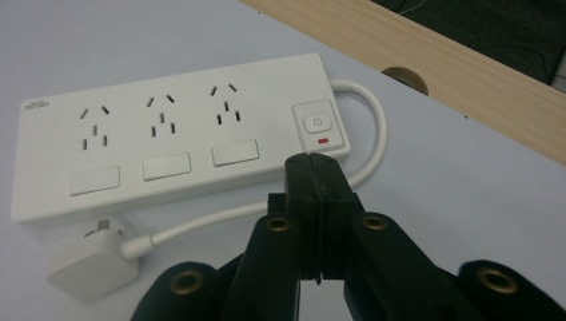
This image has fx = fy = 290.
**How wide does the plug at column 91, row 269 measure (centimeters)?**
3.9 centimeters

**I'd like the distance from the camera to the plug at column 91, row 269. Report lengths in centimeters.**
15.7 centimeters

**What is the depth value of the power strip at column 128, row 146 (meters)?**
0.190 meters

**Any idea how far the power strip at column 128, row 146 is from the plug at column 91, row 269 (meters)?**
0.076 meters

